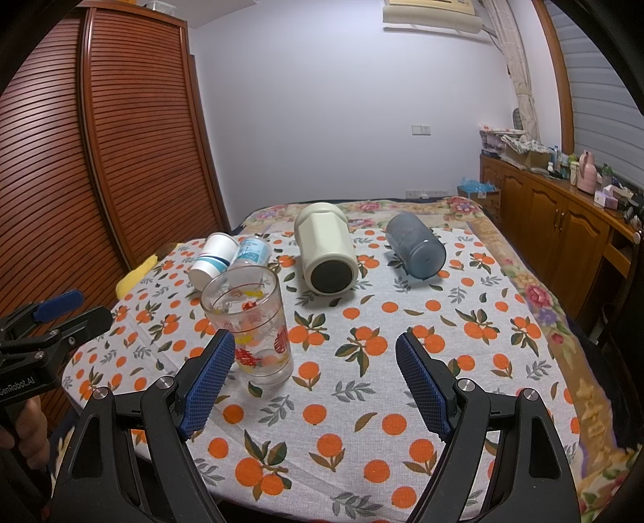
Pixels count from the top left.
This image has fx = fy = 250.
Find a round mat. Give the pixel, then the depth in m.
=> no round mat in view
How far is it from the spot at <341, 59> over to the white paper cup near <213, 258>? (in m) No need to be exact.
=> 2.13 m
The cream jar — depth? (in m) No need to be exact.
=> 0.30 m
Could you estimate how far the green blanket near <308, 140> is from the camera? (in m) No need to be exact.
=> not found
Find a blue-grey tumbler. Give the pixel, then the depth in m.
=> <415, 250>, 0.31 m
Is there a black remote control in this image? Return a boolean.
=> false
